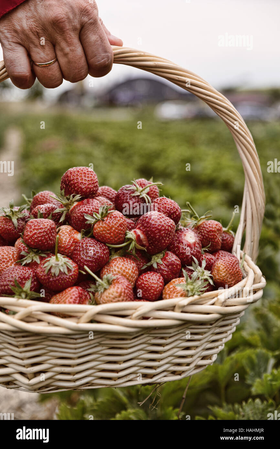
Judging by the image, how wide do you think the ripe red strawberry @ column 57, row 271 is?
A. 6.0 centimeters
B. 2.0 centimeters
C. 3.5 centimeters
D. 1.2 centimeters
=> C
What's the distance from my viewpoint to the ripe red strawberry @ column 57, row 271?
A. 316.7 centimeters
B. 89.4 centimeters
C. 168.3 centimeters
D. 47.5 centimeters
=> D
